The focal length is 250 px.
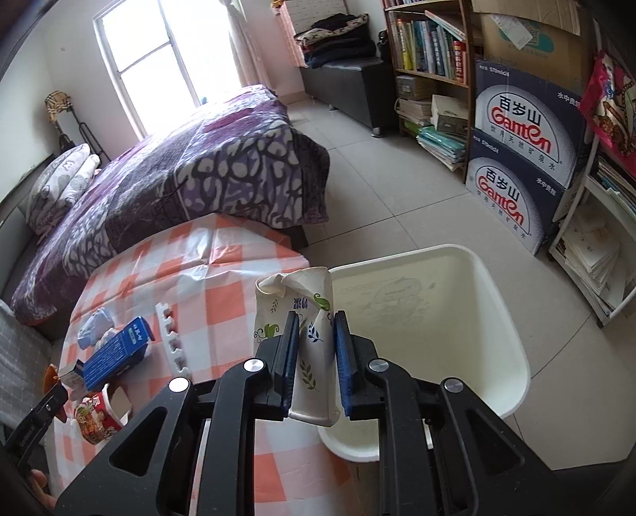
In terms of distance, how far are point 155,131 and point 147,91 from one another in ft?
1.61

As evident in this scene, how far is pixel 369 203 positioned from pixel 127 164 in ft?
3.83

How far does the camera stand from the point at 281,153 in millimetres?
477

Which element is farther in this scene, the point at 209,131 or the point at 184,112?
the point at 184,112

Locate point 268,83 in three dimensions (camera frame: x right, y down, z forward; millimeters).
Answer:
(-461, -1618, 1798)

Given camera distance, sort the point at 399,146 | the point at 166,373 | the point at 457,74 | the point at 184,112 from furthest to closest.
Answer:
1. the point at 184,112
2. the point at 399,146
3. the point at 457,74
4. the point at 166,373

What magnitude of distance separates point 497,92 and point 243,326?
786 millimetres

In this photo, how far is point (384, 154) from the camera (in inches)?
38.82

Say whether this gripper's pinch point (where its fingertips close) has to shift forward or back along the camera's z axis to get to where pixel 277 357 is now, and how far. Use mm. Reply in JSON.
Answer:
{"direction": "back", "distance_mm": 44}

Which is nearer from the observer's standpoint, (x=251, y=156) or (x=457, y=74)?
(x=251, y=156)

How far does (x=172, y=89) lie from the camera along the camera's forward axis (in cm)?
169.8

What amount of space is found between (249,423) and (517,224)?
31.09 inches

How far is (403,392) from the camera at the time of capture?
2.45 inches

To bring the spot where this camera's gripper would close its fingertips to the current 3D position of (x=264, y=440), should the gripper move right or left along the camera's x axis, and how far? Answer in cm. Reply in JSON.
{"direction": "left", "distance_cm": 5.3}

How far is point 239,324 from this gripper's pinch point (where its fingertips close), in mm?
185

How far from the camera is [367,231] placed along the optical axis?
70.4 centimetres

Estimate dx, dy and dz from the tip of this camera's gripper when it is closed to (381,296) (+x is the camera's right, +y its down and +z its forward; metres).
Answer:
(0.090, 0.018, 0.216)

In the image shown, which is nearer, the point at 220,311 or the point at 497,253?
the point at 220,311

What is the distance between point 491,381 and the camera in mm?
226

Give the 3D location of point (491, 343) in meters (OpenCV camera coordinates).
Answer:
(0.214, 0.105, 0.234)

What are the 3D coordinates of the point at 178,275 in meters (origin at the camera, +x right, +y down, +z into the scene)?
(-0.226, 0.026, 0.350)

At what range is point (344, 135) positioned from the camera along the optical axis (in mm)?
1216

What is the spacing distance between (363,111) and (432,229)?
2.483 ft

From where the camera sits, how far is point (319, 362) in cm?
10.1

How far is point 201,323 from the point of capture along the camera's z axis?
289mm

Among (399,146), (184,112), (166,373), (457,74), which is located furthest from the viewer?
(184,112)

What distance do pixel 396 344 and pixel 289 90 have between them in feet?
8.03
